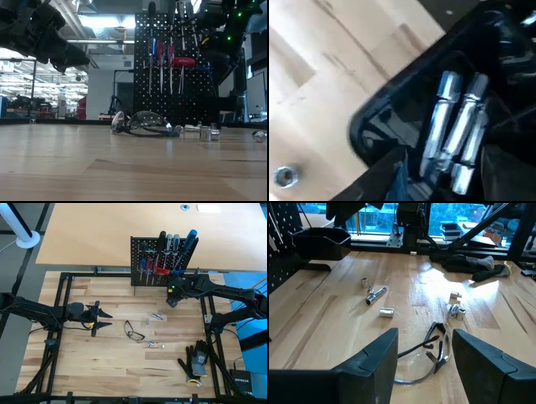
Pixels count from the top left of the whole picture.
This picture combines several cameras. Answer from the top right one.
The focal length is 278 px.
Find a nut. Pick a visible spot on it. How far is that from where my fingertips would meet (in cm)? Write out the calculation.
Where the fingertips would meet: at (443, 159), depth ≈ 10.9 cm
Nut: at (285, 174), depth ≈ 20.3 cm
Ahead = object depth − fingertip depth = 20.3 − 10.9 = 9.4 cm
Right of the fingertips ≈ -10.7 cm
Down from the fingertips ≈ 2.7 cm
Distance = √(ahead² + right² + down²) = √(9.4² + (-10.7)² + 2.7²) = 14.5 cm
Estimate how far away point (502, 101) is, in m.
0.19
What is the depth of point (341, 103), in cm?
23.1
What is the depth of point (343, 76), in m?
0.23
